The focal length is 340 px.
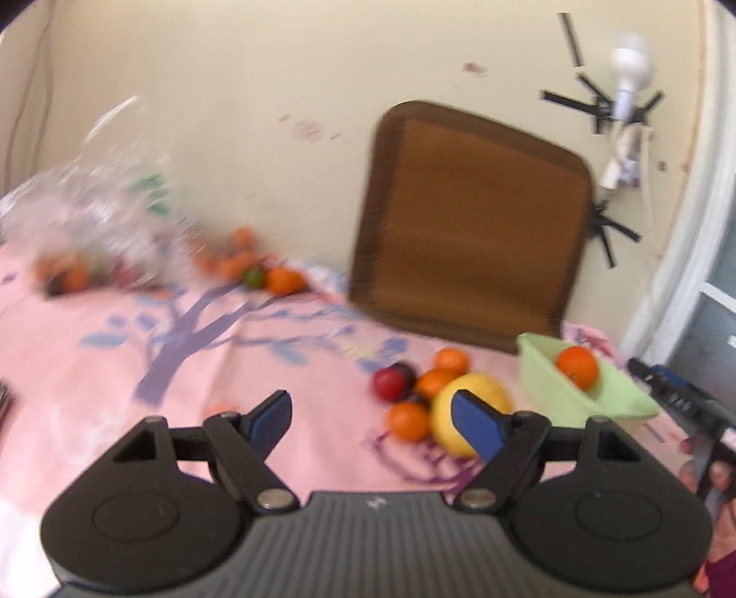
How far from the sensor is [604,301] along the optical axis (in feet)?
1.946

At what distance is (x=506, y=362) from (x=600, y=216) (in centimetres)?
33.7

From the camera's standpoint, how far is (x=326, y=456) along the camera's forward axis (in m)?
0.216

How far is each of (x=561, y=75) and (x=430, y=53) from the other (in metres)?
0.227

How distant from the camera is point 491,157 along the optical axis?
0.441 m

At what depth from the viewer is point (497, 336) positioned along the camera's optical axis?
0.501 m

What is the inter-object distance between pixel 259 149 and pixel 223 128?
6.5 cm

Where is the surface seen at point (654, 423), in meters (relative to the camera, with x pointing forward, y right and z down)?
(0.390, 0.441, 0.170)

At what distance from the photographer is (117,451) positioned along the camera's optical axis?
6.6 cm

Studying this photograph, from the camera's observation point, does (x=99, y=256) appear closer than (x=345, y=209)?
Yes

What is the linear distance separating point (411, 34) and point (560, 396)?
1.662ft

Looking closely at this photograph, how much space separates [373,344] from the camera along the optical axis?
0.383m

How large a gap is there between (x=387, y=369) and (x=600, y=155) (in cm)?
53.1

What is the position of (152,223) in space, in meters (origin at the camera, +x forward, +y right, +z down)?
(0.336, -0.269, -0.111)

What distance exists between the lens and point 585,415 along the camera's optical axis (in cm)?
27.3

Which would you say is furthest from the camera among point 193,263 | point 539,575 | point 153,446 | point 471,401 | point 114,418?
point 193,263

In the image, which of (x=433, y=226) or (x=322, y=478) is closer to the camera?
(x=322, y=478)

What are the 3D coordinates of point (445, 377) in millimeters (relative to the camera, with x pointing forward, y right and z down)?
(295, 60, 54)

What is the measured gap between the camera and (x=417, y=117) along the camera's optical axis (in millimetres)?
413

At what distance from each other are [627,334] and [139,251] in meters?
0.913

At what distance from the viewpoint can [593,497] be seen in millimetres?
51

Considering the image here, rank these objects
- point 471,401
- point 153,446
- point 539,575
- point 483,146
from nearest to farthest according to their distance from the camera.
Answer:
point 539,575
point 153,446
point 471,401
point 483,146

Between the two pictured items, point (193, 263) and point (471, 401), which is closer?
point (471, 401)
